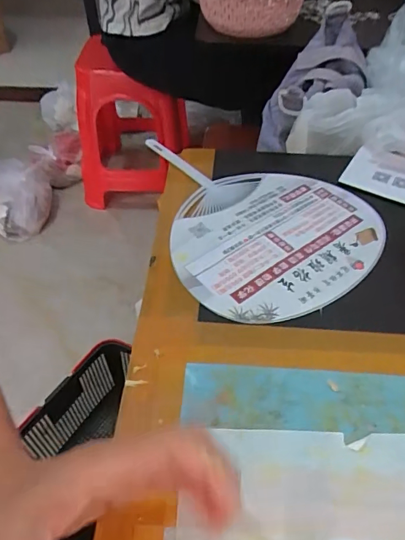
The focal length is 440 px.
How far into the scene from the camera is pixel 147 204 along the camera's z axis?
5.399 ft

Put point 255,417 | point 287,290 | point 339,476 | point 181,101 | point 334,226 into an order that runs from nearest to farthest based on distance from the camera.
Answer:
1. point 339,476
2. point 255,417
3. point 287,290
4. point 334,226
5. point 181,101

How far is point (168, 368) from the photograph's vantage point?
354mm

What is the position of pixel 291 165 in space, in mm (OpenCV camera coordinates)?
(110, -128, 548)

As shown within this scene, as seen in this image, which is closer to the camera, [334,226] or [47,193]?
[334,226]

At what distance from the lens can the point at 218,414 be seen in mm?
325

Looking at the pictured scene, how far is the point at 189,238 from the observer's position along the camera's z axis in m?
0.456

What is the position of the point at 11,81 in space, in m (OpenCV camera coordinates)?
(-1.021, -1.004, 2.441)

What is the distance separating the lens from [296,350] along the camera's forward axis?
0.362 meters

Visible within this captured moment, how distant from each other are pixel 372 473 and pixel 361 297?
16.0cm

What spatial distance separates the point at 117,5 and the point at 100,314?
2.935 ft

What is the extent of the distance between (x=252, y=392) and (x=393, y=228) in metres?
0.254

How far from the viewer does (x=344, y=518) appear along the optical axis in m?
0.272

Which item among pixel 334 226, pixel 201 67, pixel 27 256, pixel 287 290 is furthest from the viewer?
pixel 27 256

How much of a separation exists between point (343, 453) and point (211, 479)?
14.0 centimetres

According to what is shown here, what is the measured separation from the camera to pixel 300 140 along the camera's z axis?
22.99 inches

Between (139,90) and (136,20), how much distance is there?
0.221m

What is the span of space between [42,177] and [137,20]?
2.402ft

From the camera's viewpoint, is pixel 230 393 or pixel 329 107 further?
pixel 329 107

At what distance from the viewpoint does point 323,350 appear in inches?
14.28

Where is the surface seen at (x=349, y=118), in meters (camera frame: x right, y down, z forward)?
(0.185, -0.190, 0.558)

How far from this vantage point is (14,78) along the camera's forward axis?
2432mm

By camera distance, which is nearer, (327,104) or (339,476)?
(339,476)
